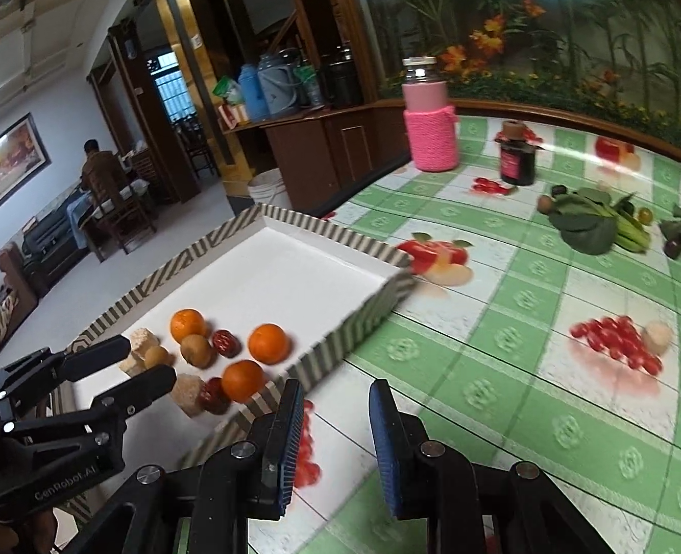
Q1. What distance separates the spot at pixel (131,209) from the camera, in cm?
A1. approx. 270.2 centimetres

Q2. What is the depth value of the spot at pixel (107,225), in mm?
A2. approx. 2573 millimetres

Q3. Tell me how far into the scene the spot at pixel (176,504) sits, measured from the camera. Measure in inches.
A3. approx. 2.2 inches

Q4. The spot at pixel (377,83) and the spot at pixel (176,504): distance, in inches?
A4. approx. 61.7 inches

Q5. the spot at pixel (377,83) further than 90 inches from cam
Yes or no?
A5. no

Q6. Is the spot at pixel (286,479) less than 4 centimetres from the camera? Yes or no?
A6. no

